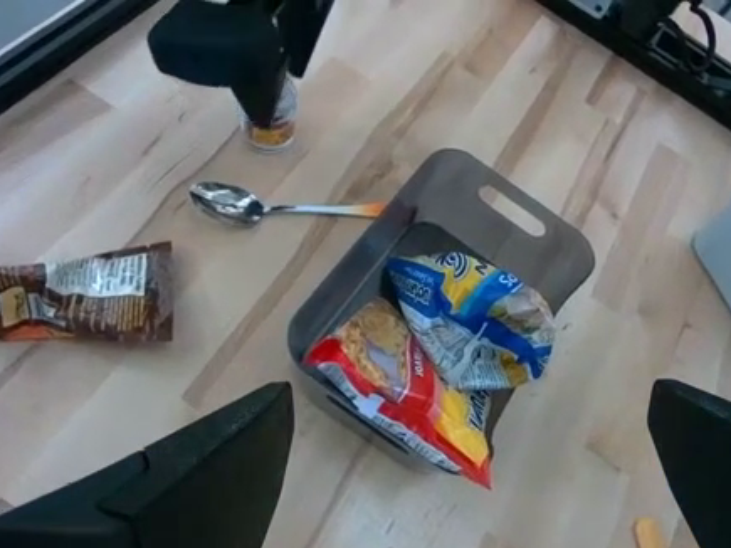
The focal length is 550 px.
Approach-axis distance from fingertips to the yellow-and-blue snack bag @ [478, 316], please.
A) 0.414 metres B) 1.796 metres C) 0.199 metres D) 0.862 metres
C
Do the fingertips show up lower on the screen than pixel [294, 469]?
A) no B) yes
A
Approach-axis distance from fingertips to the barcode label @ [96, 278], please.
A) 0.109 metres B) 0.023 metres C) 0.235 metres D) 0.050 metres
C
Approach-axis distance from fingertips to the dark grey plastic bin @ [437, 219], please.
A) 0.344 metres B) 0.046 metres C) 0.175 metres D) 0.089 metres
A
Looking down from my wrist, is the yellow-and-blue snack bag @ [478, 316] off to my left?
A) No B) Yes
A
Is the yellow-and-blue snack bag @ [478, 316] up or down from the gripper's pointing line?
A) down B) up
A
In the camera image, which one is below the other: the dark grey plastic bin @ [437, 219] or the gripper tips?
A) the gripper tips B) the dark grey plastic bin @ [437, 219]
A
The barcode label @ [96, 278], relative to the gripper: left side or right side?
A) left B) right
A
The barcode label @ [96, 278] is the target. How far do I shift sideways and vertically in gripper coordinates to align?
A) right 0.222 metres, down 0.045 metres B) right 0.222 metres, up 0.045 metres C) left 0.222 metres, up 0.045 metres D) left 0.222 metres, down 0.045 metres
D
